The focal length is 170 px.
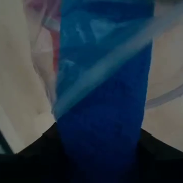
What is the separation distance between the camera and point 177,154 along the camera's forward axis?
0.202 feet

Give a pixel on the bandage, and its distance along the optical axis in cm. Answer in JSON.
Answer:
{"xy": [106, 101], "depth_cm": 6.7}

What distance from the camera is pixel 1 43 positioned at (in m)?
0.273

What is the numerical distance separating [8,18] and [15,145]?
241mm

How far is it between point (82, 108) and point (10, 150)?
0.329 meters

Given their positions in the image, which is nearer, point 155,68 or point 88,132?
point 88,132

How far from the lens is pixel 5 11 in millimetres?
259

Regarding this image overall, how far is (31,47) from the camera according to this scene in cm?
27.2

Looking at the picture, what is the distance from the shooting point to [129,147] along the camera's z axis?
0.072 meters

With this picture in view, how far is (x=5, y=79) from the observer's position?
0.290 m

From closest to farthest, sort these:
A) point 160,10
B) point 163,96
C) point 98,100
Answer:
1. point 98,100
2. point 160,10
3. point 163,96

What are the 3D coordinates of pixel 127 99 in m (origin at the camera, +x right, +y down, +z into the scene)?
(0.014, 0.003, 0.068)

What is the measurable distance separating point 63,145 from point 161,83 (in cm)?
24.8

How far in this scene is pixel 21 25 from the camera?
264 millimetres

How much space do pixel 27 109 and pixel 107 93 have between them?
0.884 ft

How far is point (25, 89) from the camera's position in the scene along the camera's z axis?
0.959 feet

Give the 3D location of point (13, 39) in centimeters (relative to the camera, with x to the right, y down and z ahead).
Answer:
(-13.3, -8.8, 27.0)

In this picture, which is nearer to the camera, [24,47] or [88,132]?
[88,132]
